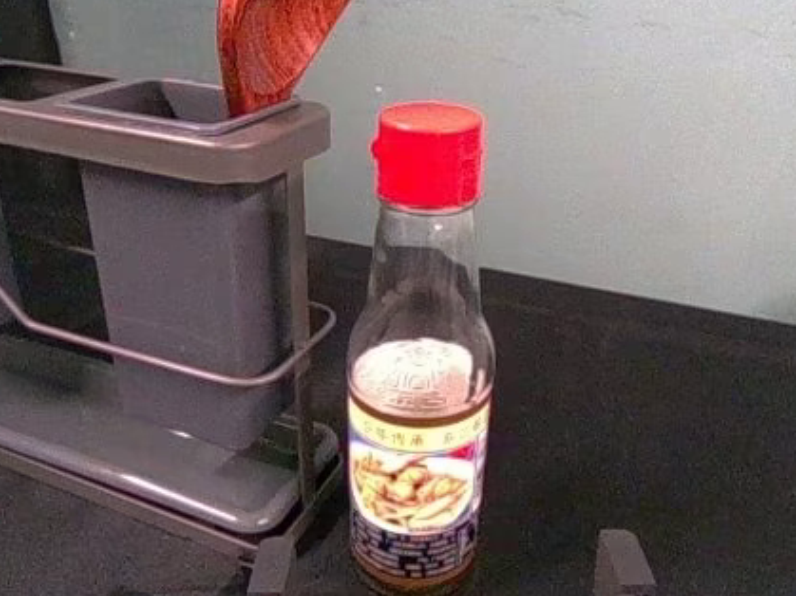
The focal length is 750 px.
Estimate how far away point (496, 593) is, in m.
0.29
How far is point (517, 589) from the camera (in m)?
0.29
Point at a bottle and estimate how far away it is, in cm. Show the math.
Position in the image: (424, 378)
Opposite edges: (348, 351), (494, 351)
Size in pixels = 494 - 348 = 146 px
Physical size ≈ 4.6 cm
Depth = focal length · physical size / size in pixels = 750 · 4.6 / 146 = 23.6 cm
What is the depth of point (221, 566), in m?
0.28
